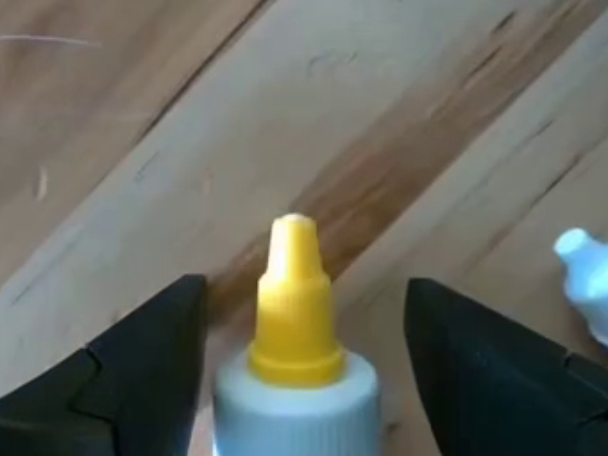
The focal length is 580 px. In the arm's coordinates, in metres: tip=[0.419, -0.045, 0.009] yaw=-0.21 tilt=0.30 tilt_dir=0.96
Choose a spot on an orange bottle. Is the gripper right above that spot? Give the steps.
Orange bottle: at (287, 415)
Where the gripper would land: (316, 307)
Offset right in the picture ~ -0.009 m
Offset up in the picture ~ -0.010 m
Picture right, in the arm's axes = (cos(yaw), sin(yaw)) = (cos(-0.21), sin(-0.21)) = (0.978, -0.208)
Picture up, in the arm's axes = (-sin(yaw), cos(yaw)) = (0.208, 0.978)
Move = offset right * picture right + offset up * picture up = -0.009 * (0.978, -0.208) + (-0.010) * (0.208, 0.978) = (-0.011, -0.008) m
New position = tip + move = (0.419, -0.045) + (-0.011, -0.008) = (0.408, -0.053) m
Length of the move = sqrt((-0.011)**2 + (-0.008)**2) = 0.014 m
Lined up (within 0.02 m)? 0.014 < 0.02, so yes
